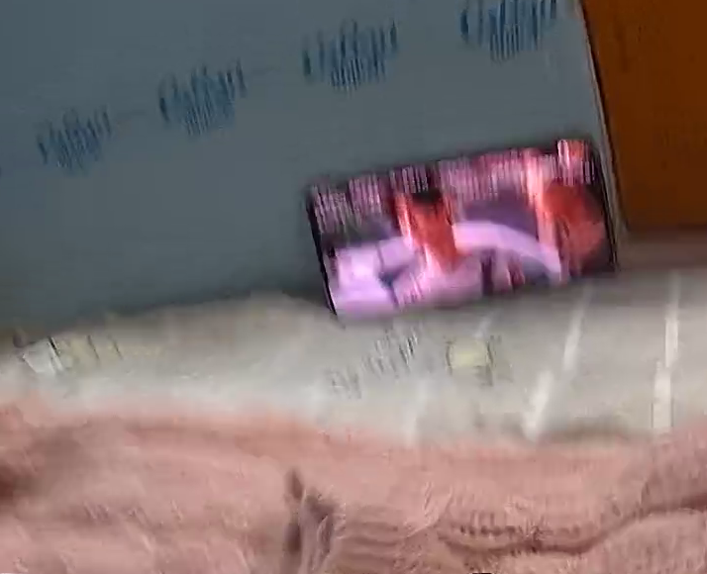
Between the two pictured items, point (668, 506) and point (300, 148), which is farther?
point (300, 148)

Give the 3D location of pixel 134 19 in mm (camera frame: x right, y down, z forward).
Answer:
(-118, -157, 390)

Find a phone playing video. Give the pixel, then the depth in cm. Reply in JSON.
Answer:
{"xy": [465, 226], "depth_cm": 38.6}

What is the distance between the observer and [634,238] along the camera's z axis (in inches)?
16.68

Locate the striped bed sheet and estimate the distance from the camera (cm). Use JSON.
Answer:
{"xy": [614, 334], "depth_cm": 31.3}

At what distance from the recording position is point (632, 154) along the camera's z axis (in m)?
0.418

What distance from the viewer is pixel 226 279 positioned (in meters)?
0.436

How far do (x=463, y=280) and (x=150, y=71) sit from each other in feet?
0.687

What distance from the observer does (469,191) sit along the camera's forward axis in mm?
386

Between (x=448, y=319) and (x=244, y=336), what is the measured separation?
116 millimetres

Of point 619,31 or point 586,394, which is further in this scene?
point 619,31

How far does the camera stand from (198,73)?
0.397 meters

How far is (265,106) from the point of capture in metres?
0.398

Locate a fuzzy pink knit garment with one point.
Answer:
[366, 542]

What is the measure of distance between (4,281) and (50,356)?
2.75 inches

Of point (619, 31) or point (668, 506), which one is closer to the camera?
point (668, 506)

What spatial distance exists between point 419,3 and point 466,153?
83mm

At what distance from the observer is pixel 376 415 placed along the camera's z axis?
0.276 metres

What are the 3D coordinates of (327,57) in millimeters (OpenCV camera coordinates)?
(-11, -123, 384)

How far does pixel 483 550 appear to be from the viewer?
167 millimetres
